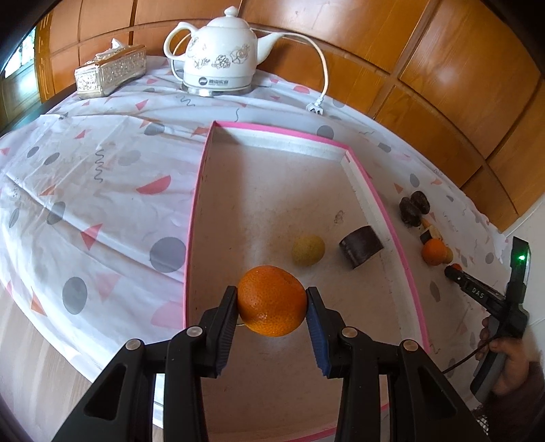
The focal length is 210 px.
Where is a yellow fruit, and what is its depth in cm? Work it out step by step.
Location: (308, 250)
Endpoints: (292, 250), (325, 250)
Span in the image = 325 − 292 = 33 px
True span ≈ 2.6 cm
Distance from the camera = focal length × true span ÷ span in the image = 210 × 2.6 ÷ 33 = 16.5 cm
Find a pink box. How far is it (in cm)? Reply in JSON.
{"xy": [382, 212], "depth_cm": 20.5}
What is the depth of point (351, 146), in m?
0.320
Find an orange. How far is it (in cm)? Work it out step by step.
Location: (271, 301)
Endpoints: (237, 302), (307, 300)
Span in the image = √((307 − 237)² + (302 − 300)²) = 70 px
True span ≈ 3.7 cm
Distance from the camera = focal length × true span ÷ span in the image = 210 × 3.7 ÷ 70 = 11.1 cm
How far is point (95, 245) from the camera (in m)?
0.132
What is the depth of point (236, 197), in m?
0.194
